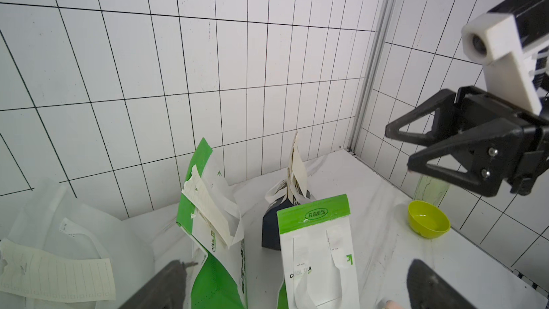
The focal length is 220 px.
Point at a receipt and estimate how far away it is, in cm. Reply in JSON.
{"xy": [41, 275], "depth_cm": 26.4}
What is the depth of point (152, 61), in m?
0.491
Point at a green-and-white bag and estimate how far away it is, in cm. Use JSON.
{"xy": [209, 217], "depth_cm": 36.6}
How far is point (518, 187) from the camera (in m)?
0.194
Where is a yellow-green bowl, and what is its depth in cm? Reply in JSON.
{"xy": [429, 221], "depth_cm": 67.2}
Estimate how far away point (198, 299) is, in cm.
38.9
